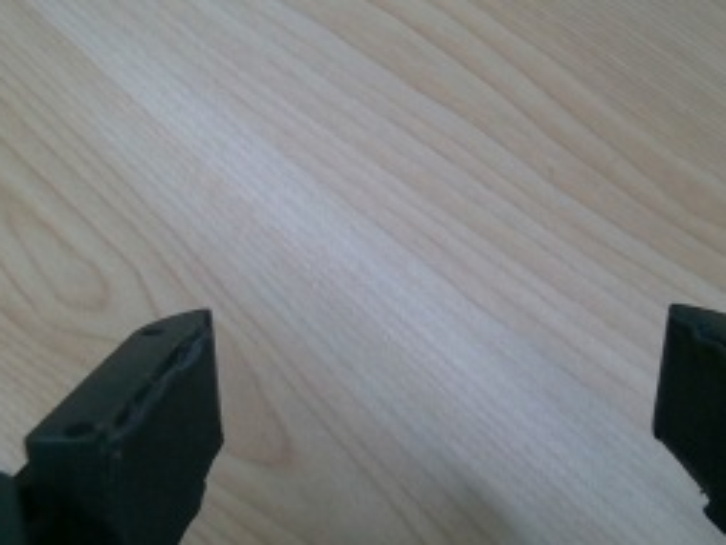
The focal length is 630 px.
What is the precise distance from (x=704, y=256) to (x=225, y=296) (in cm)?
12.5

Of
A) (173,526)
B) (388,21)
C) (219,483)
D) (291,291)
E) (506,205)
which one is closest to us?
(173,526)

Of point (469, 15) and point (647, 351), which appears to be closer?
point (647, 351)

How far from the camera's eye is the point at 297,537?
0.116 m

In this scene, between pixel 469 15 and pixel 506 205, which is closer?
pixel 506 205

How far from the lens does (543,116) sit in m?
0.178

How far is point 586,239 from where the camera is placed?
0.525 feet

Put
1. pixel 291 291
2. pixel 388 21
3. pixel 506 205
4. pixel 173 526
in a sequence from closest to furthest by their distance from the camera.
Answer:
pixel 173 526, pixel 291 291, pixel 506 205, pixel 388 21

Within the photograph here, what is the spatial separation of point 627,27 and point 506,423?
0.144m

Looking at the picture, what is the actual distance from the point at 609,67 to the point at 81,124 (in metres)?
0.152

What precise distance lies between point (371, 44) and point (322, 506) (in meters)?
0.127

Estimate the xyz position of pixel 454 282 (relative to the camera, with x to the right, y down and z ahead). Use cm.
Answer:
(2.2, 0.3, 14.8)

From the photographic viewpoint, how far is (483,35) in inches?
7.49

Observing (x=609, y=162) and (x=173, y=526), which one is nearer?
(x=173, y=526)

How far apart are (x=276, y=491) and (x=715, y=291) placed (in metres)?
0.122

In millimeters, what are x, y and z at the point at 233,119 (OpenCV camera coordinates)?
(-32, -39, 161)

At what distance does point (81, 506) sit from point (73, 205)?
9.6cm

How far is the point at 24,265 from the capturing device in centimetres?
13.3

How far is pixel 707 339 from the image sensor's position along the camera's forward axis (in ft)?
0.254

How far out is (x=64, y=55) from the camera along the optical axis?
0.161 metres

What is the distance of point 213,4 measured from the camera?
178 millimetres

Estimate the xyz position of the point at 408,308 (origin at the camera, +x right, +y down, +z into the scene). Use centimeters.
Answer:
(1.1, 0.8, 14.3)

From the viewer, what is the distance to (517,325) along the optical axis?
0.476ft
